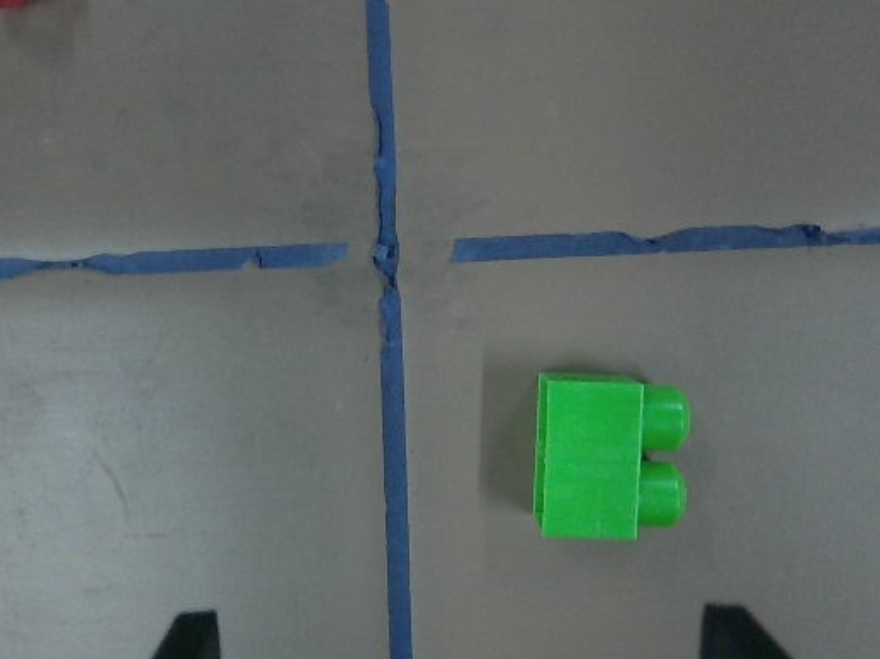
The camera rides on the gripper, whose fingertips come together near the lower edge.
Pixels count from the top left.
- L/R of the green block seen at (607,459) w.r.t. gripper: Right.
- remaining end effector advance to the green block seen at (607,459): 151 mm.
